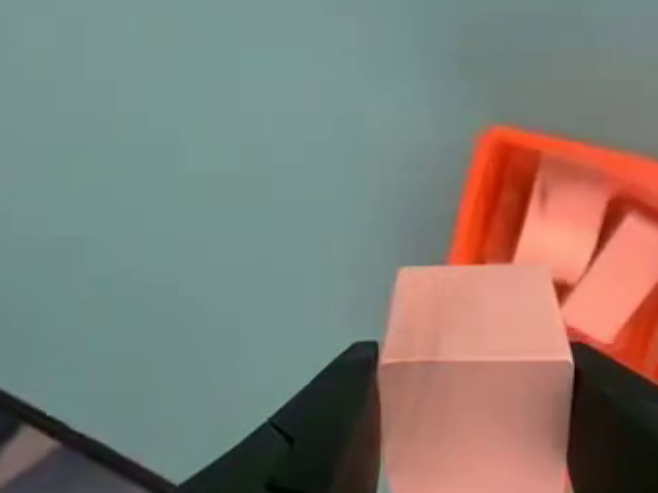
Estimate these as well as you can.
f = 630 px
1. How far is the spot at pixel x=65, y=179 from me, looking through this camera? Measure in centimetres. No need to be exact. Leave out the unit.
35
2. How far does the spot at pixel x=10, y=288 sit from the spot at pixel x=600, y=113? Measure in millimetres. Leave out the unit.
338
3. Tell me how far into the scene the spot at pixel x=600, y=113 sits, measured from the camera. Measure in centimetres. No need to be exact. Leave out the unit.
26
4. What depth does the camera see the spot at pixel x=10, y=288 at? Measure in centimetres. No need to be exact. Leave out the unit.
39
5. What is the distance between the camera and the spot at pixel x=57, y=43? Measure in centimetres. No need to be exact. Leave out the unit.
32
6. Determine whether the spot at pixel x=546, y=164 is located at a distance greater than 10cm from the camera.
yes
